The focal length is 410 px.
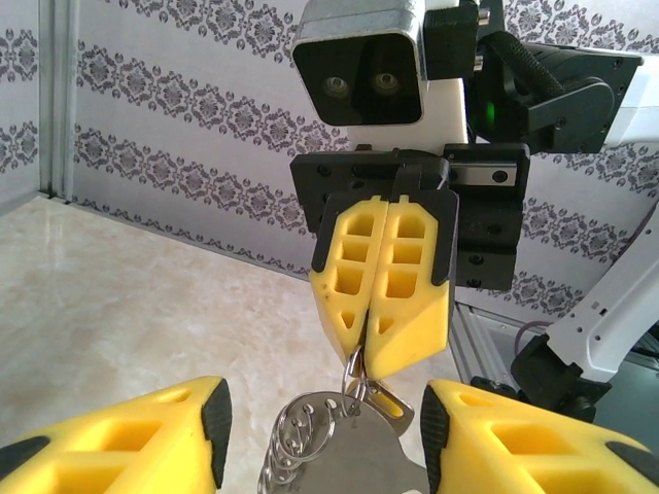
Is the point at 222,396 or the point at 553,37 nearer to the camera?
the point at 222,396

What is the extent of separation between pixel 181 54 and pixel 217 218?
0.276m

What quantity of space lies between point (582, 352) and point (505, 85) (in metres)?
0.328

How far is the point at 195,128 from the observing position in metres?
0.673

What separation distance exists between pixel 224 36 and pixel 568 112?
53.9 cm

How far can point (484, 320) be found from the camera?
0.760 meters

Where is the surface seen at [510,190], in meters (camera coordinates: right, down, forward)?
(0.080, -0.025, 0.173)

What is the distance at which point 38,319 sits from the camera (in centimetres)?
44.5

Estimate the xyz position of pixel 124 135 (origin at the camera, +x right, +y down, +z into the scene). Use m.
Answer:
(-0.338, -0.196, 0.686)

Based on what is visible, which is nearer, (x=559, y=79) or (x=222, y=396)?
(x=222, y=396)

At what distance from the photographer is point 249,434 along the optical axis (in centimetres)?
40.7

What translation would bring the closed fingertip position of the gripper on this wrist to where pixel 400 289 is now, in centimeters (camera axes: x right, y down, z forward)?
(2.7, -2.0, 5.1)

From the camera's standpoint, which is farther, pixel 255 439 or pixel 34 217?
pixel 34 217

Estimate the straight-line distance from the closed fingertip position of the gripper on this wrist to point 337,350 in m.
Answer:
0.056

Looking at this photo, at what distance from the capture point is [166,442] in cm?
6.4

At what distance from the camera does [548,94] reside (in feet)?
0.711

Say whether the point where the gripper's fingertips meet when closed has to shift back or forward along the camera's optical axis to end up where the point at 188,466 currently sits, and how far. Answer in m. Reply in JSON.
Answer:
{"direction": "back", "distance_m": 0.025}

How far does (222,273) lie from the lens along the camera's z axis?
632 millimetres

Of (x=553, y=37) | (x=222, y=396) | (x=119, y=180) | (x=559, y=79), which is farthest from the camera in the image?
(x=119, y=180)

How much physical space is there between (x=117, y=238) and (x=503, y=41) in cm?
58.8

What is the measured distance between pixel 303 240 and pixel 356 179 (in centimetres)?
57.8

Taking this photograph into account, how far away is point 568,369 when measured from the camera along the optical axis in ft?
1.413

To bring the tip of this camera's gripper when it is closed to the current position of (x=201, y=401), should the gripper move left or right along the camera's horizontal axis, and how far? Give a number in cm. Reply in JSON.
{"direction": "left", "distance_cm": 2.4}

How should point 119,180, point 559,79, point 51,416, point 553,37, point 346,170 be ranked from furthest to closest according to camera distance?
point 119,180, point 553,37, point 51,416, point 559,79, point 346,170

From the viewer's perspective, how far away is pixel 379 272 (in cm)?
14.5

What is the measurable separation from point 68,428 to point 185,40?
2.194 feet

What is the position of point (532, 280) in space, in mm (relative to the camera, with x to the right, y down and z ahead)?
(398, 57, 761)
